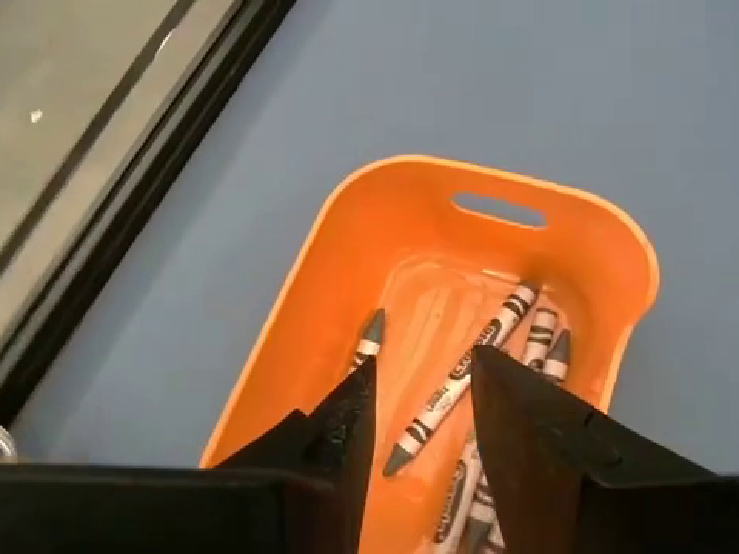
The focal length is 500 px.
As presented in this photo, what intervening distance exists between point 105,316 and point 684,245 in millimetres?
262

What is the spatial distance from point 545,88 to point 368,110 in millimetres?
85

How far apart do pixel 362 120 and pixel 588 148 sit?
107mm

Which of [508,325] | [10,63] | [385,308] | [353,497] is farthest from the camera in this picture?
[10,63]

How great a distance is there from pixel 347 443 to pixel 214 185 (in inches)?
8.76

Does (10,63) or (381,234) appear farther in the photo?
(10,63)

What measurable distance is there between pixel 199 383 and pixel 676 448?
0.189m

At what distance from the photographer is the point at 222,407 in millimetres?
216

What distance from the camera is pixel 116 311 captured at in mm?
247

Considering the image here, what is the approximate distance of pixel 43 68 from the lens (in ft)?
5.623

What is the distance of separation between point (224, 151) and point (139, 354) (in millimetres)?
113

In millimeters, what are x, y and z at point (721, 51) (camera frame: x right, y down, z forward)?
(153, -98, 218)

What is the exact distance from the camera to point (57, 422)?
232mm

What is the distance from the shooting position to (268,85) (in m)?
0.275

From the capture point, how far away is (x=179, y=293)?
0.792 ft

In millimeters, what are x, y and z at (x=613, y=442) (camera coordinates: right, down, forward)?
(31, 21, 64)

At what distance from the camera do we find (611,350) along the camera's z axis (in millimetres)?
151

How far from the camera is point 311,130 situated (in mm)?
257

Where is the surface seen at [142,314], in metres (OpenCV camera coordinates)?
(-0.112, 0.018, 0.242)

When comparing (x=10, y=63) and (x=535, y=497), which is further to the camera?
(x=10, y=63)

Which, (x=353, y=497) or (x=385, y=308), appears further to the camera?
(x=385, y=308)

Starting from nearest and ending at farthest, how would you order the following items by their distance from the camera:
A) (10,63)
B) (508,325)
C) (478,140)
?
(508,325) < (478,140) < (10,63)

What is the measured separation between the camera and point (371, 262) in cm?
20.0
